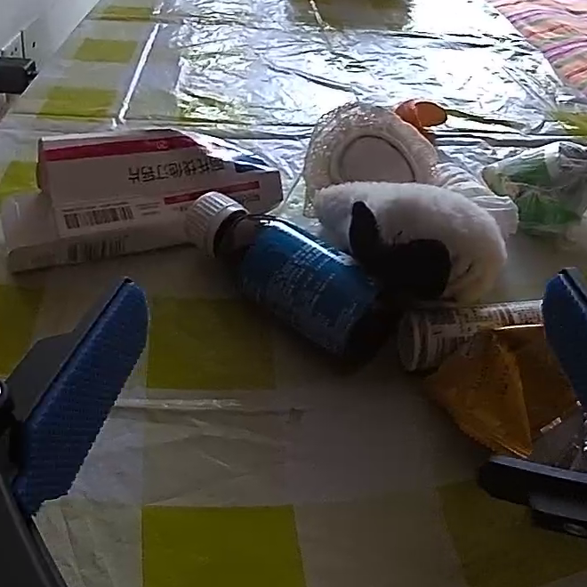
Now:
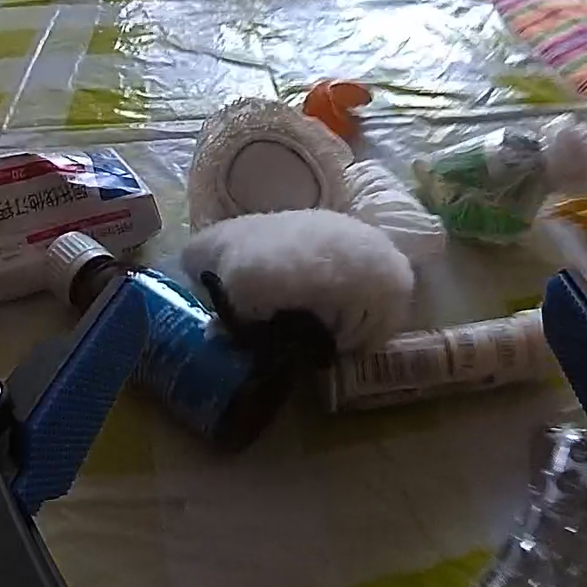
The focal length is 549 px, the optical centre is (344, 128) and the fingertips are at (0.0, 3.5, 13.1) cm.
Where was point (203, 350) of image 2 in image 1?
[343, 273]
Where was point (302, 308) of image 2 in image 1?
[440, 241]
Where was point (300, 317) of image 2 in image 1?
[435, 250]
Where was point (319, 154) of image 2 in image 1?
[415, 150]
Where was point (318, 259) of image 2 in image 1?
[450, 210]
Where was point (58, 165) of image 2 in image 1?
[196, 142]
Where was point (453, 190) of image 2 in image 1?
[517, 188]
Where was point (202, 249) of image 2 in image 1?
[341, 199]
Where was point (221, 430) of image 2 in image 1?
[348, 346]
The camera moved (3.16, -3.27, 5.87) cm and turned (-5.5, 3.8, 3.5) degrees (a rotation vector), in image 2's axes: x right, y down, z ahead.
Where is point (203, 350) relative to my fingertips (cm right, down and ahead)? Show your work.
Match in image 1: (343, 273)
Lens distortion: too large to triangulate
Estimated depth ≈ 16.5 cm
Right of the camera ≈ -4.6 cm
Down from the camera ≈ 7.3 cm
From the fingertips = (right, down, depth) - fingertips = (-4.6, 7.3, 16.5) - (0.0, 3.5, 13.1) = (-4.6, 3.8, 3.4) cm
Would closing now pinch that exact spot? no
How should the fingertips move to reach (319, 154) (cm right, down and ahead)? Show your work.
Match in image 1: (415, 150)
Lens distortion: small
Without the rotation = (415, 150) rotated by (5.5, -3.8, -3.5) degrees = (378, 94)
Shift in y = 94 - 154 = -60 px
Pixels from centre = 94 - 128 = -34 px
Depth = (focal length × move down - pixels from centre × move ahead) / shift = (549 × (-3.27) - (-34) × 5.87) / (-60) = (-1795.23 - (-199.58)) / (-60) = -1595.65 / (-60) = 26.6 cm
Right of the camera = (x - centre x) × depth / focal length = (319 - 344) × 26.6 / 549 = -1.2 cm
Down from the camera = (y - centre y) × depth / focal length = (154 - 128) × 26.6 / 549 = 1.3 cm
From the fingertips = (right, down, depth) - fingertips = (-1.2, 1.3, 26.6) - (0.0, 3.5, 13.1) = (-1.2, -2.2, 13.5) cm
Would closing now pinch that exact spot? no
